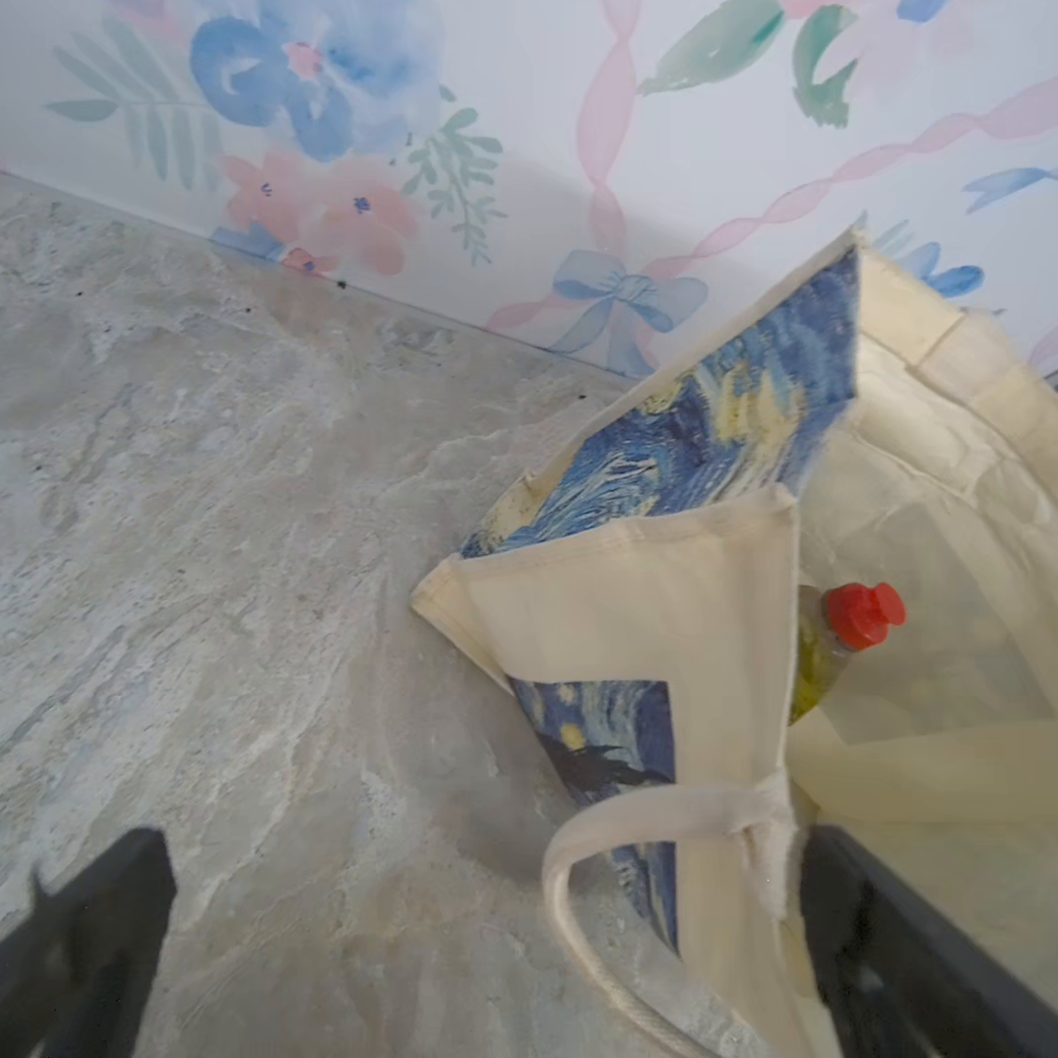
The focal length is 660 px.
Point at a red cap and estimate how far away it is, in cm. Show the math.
Position in the image: (859, 608)
Endpoints: (831, 626), (900, 599)
Apparent size = √((900 - 831)² + (626 - 599)²) = 74 px
Actual size ≈ 3.6 cm
Depth = focal length × actual size / apparent size = 660 × 3.6 / 74 = 32.1 cm
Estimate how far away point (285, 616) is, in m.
0.390
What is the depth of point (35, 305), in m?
0.402
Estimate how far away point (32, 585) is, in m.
0.338
